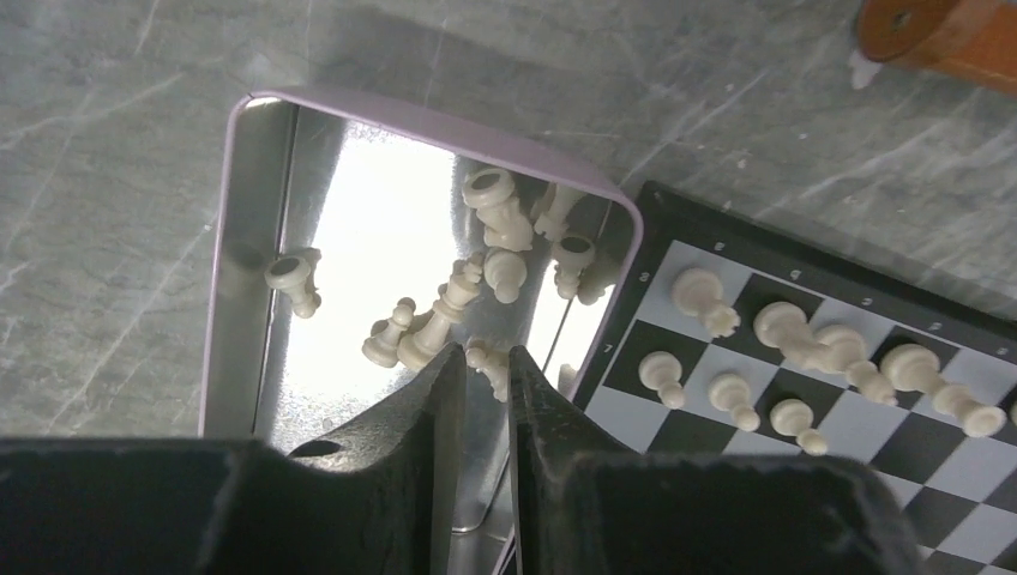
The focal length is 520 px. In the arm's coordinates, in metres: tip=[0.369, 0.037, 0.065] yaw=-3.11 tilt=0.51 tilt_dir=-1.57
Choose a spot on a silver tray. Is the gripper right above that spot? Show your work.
Silver tray: pixel (348, 167)
Going straight down, the gripper lands at: (489, 287)
Gap right in the picture ≈ -0.051 m
Gap up in the picture ≈ 0.045 m
Picture right, in the arm's axes = (cos(yaw), sin(yaw)) = (cos(-3.11), sin(-3.11)) = (-1.000, -0.032)
Picture up, in the arm's axes = (-sin(yaw), cos(yaw)) = (0.032, -1.000)
Move = gap right · picture right + gap up · picture up = -0.051 · (-1.000, -0.032) + 0.045 · (0.032, -1.000) = (0.052, -0.043) m
Goal = tip + move = (0.369, 0.037) + (0.052, -0.043) = (0.421, -0.006) m
Distance to move = √(0.052² + (-0.043)²) = 0.067 m
Lined up (within 0.02 m)? 0.067 ≥ 0.02, so no
